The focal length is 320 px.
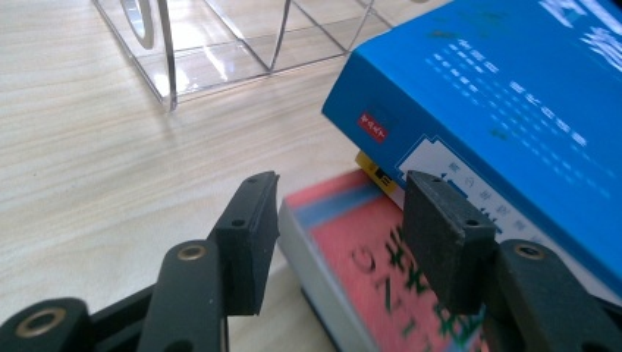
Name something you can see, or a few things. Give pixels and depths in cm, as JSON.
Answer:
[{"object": "red book", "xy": [367, 270], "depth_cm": 11.0}]

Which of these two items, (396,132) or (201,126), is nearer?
(396,132)

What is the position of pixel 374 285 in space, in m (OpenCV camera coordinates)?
(0.022, 0.038, 0.108)

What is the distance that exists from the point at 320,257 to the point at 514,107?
75 mm

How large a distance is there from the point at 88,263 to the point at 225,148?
8.7cm

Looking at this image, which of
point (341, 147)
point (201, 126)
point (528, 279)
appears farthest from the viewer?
point (341, 147)

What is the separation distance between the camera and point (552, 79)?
10.8cm

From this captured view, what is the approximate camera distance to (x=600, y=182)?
0.085 m

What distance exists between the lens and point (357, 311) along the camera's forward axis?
0.102 metres

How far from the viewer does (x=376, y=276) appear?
0.110 meters

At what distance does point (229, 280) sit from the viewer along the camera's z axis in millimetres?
71

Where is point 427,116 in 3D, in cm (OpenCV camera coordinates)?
(3.2, -1.6, 8.7)

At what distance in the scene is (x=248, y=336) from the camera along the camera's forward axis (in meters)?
0.138

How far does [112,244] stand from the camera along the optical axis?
0.467 ft

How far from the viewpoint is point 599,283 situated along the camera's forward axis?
72 mm

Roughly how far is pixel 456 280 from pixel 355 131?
2.43 inches
